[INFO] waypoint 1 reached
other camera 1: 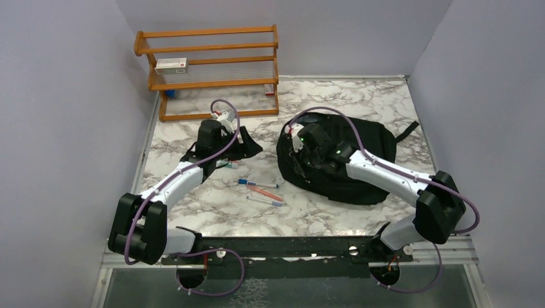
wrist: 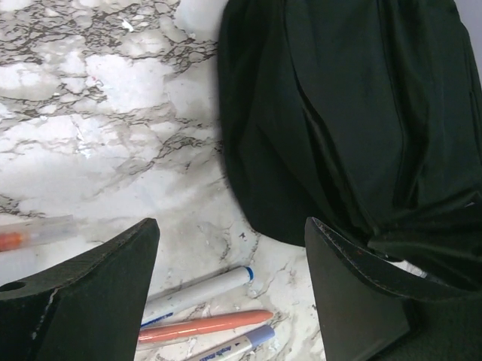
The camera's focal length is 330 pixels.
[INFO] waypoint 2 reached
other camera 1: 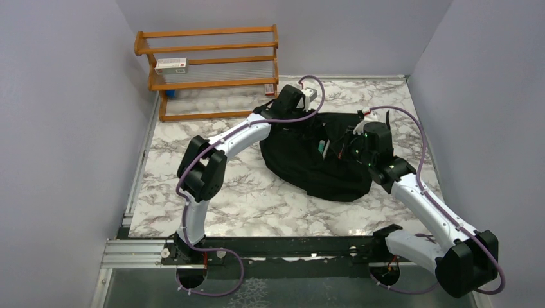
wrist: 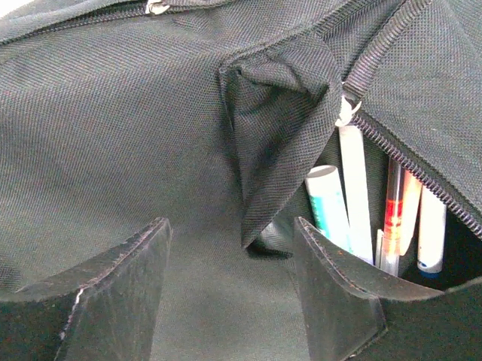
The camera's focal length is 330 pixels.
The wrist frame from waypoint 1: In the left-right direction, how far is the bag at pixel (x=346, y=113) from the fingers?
0.109 m to the right, more or less.
